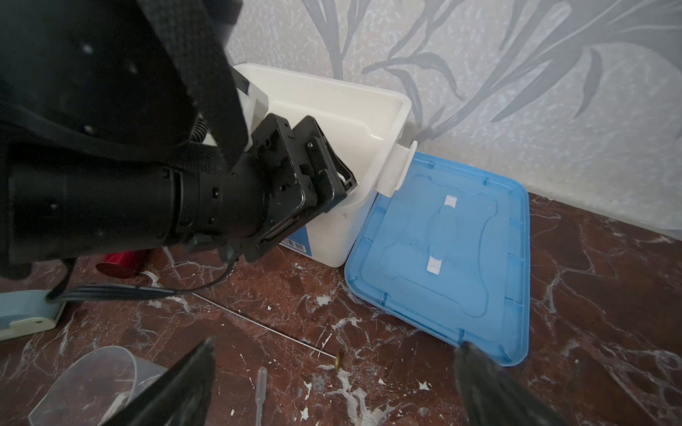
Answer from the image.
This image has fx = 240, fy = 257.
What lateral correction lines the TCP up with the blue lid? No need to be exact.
right: 17 centimetres
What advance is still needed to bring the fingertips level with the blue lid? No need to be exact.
approx. 24 centimetres
